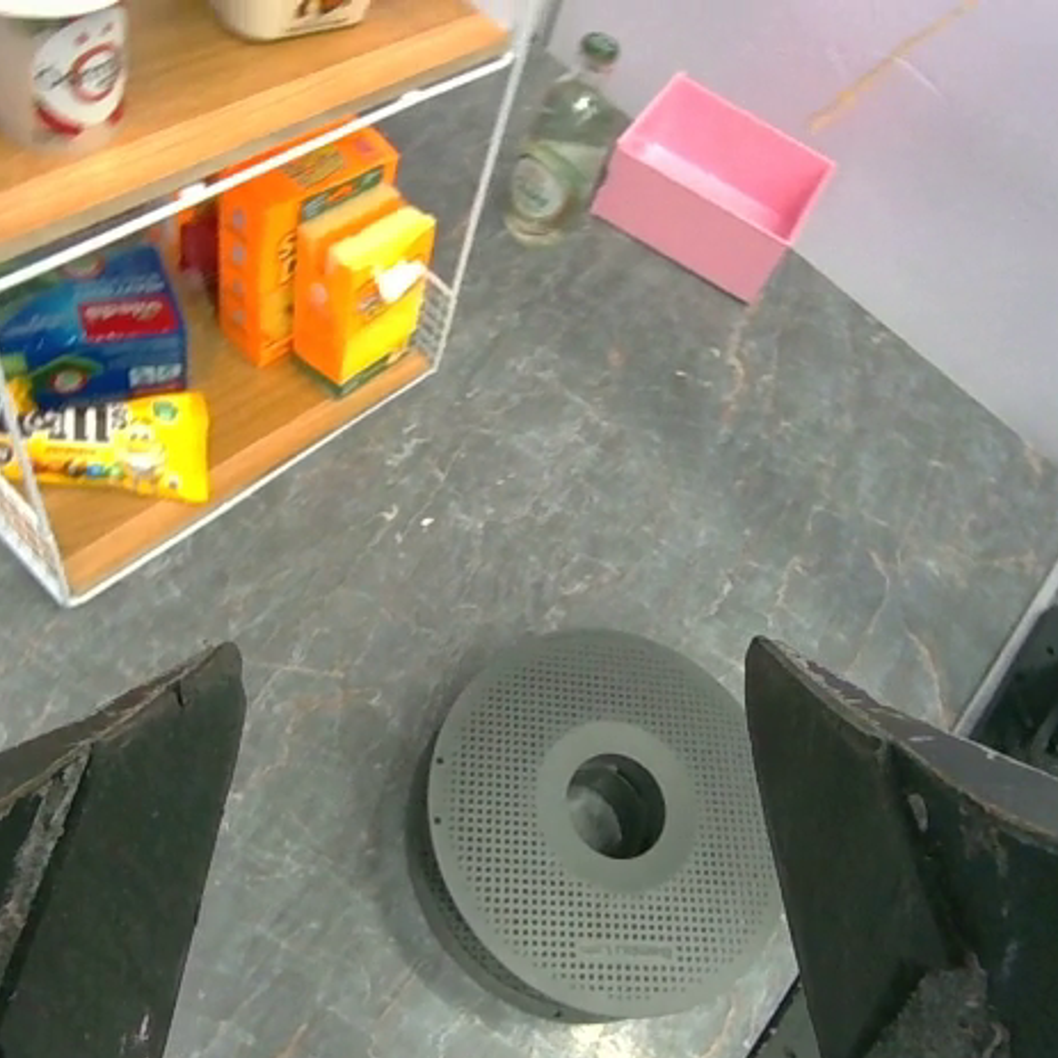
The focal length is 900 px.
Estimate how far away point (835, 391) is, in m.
0.769
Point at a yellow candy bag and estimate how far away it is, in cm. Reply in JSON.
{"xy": [140, 444], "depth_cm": 52.3}
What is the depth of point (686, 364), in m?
0.738
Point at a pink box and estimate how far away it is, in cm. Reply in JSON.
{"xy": [730, 158], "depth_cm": 85.5}
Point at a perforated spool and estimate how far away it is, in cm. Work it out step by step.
Pixel: (583, 935)
Endpoints: (548, 637), (621, 1014)
Size in the image = √((621 - 548)² + (1014 - 637)²) = 384 px
True size ≈ 19.0 cm
Depth = focal length × true size / size in the image = 900 × 19.0 / 384 = 44.5 cm
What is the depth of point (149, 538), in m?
0.528
